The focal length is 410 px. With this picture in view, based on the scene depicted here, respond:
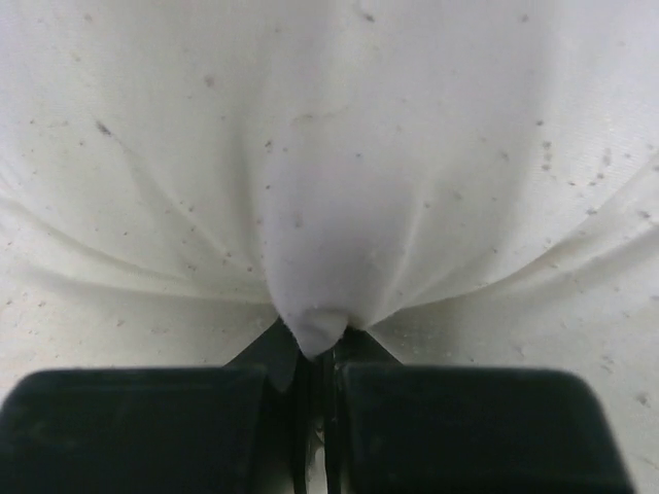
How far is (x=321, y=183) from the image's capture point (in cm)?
12.0

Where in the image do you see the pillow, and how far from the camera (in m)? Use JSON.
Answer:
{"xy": [330, 154], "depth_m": 0.118}

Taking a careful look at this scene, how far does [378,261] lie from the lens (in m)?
0.119

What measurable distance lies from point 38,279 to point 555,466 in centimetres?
17.9

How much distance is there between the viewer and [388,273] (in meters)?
0.119

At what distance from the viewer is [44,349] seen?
15.8cm

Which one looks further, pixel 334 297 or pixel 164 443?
pixel 334 297

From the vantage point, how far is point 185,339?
0.151m

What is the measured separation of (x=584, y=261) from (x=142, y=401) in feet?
0.434

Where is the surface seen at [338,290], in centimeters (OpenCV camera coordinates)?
(0.4, 1.1, 11.9)

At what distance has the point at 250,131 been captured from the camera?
126mm

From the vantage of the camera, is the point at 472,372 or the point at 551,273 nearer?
the point at 472,372

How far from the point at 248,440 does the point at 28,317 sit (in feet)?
0.545

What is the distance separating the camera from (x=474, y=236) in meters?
0.121

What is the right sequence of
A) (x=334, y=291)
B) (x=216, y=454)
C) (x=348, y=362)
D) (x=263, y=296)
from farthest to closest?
(x=263, y=296) → (x=334, y=291) → (x=348, y=362) → (x=216, y=454)

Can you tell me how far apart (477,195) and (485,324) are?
1.63 inches

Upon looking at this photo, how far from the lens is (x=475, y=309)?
0.418 feet

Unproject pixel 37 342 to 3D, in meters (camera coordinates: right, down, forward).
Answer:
(-0.113, 0.036, 0.158)
